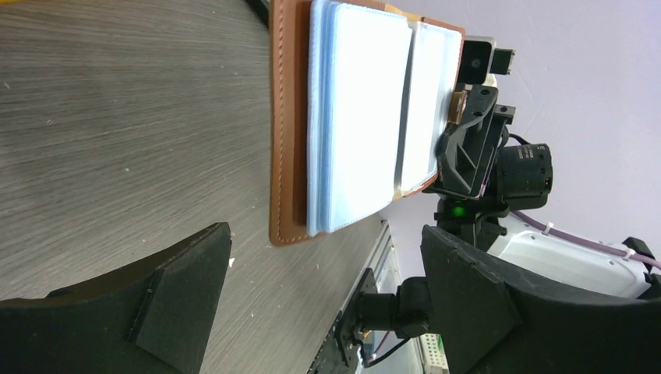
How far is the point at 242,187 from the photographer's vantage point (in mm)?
359

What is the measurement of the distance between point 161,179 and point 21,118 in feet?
0.310

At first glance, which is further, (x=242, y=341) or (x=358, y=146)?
(x=242, y=341)

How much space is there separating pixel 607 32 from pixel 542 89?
0.429ft

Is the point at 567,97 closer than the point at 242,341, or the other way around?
the point at 242,341

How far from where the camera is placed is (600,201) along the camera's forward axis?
679mm

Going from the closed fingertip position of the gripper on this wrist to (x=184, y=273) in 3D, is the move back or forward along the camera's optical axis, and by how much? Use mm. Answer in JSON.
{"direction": "back", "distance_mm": 48}

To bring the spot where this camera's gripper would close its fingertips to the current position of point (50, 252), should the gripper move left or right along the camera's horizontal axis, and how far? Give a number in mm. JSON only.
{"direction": "left", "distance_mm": 158}

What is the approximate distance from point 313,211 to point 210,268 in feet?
0.147

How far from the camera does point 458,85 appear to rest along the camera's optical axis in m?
0.303

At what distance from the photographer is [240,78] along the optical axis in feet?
1.248

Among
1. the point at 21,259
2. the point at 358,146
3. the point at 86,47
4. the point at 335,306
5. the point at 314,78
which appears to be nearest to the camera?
the point at 314,78

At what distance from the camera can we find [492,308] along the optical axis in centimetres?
8.3

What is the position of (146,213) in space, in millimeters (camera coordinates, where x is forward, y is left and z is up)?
(251, 138, -20)

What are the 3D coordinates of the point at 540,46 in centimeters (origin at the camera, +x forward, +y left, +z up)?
(63.2, -39.9, 26.9)

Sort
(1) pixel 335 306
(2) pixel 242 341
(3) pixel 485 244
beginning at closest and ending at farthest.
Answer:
(2) pixel 242 341, (3) pixel 485 244, (1) pixel 335 306

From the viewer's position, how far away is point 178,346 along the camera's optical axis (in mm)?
97

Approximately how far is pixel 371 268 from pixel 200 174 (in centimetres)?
47.9

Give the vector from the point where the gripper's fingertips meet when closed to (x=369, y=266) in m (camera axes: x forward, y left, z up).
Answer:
(0.550, -0.085, -0.144)

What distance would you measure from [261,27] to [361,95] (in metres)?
0.355

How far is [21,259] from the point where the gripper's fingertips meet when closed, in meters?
0.167

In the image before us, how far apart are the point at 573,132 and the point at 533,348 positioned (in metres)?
0.751

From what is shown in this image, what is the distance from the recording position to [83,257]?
0.207 metres

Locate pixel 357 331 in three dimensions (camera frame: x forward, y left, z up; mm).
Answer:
(561, -45, -240)

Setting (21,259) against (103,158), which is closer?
(21,259)

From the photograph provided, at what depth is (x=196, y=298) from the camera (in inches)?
4.33

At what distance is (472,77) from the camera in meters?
0.325
